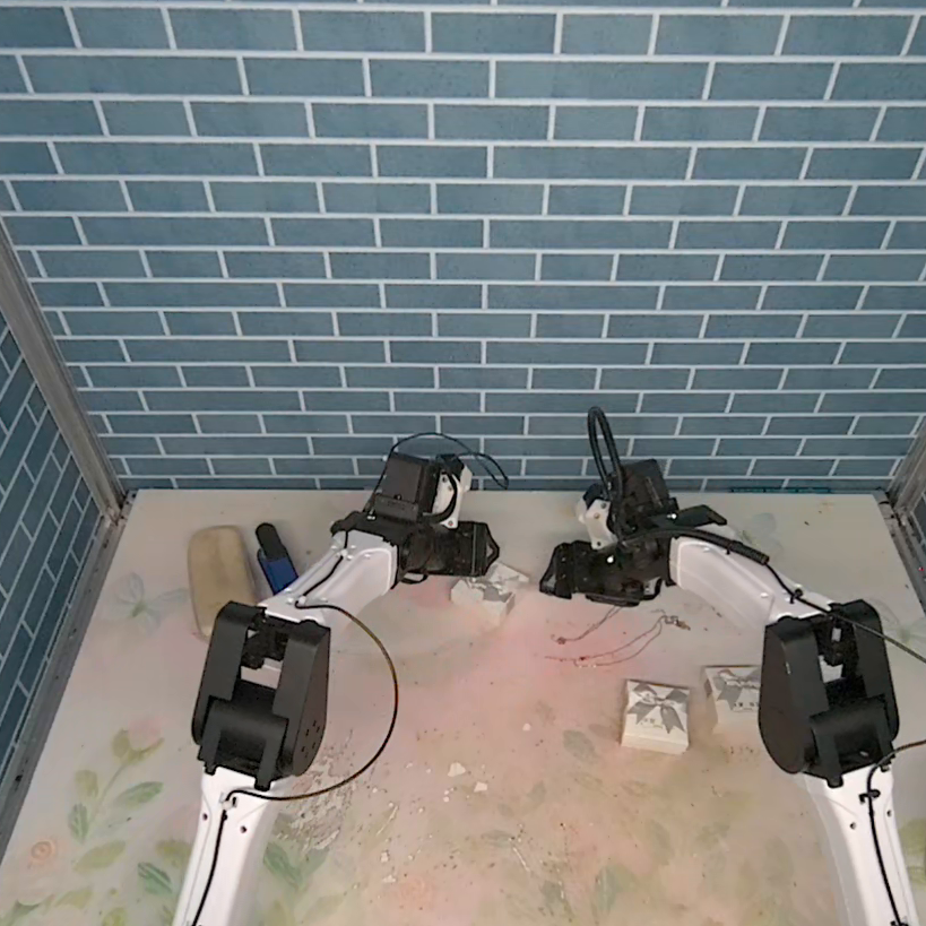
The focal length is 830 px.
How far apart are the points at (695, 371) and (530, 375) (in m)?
0.222
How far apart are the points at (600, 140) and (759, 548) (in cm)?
59.2
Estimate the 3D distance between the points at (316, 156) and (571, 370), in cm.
40.6
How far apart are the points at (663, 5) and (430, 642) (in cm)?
71.2
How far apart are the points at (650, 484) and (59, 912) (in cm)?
76.4
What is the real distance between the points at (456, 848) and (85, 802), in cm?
41.8
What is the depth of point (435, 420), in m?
1.171
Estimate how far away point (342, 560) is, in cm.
77.3
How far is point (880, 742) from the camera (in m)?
0.665
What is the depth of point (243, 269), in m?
0.992
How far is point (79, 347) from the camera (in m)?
1.072
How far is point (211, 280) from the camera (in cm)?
100.2
